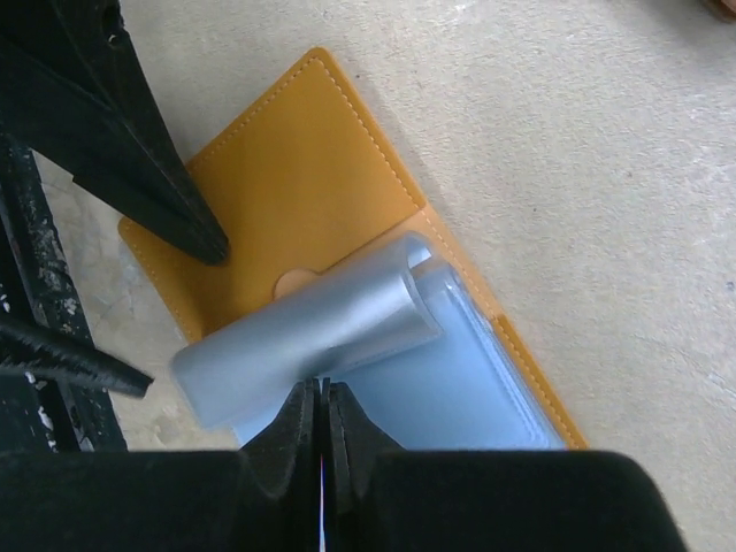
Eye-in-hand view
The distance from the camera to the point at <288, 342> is 148 millimeters.
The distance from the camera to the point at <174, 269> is 182 millimeters.
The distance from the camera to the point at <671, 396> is 157 millimeters.
